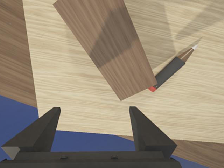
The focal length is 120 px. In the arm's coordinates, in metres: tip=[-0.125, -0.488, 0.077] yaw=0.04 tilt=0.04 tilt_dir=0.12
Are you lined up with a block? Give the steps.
Block: pixel (110, 43)
Spot straight below the gripper: (95, 78)
Error right in the picture ≈ 0.019 m
Error up in the picture ≈ 0.064 m
Picture right, in the arm's axes = (cos(yaw), sin(yaw)) = (cos(0.04), sin(0.04)) = (0.999, 0.040)
Picture up, in the arm's axes = (-sin(yaw), cos(yaw)) = (-0.040, 0.999)
Move = error right × picture right + error up × picture up = 0.019 × (0.999, 0.040) + 0.064 × (-0.040, 0.999) = (0.016, 0.065) m
Target = tip + move = (-0.125, -0.488) + (0.016, 0.065) = (-0.109, -0.423) m
Distance to move = √(0.016² + 0.065²) = 0.067 m
Lined up (within 0.02 m)? 0.067 ≥ 0.02, so no
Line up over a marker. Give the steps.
Marker: pixel (171, 68)
Spot straight below the gripper: (95, 78)
Error right in the picture ≈ 0.111 m
Error up in the picture ≈ 0.023 m
Picture right, in the arm's axes = (cos(yaw), sin(yaw)) = (cos(0.04), sin(0.04)) = (0.999, 0.040)
Picture up, in the arm's axes = (-sin(yaw), cos(yaw)) = (-0.040, 0.999)
Move = error right × picture right + error up × picture up = 0.111 × (0.999, 0.040) + 0.023 × (-0.040, 0.999) = (0.110, 0.027) m
Target = tip + move = (-0.125, -0.488) + (0.110, 0.027) = (-0.015, -0.461) m
Distance to move = √(0.110² + 0.027²) = 0.113 m
Lined up already (within 0.02 m)? 0.113 ≥ 0.02, so no
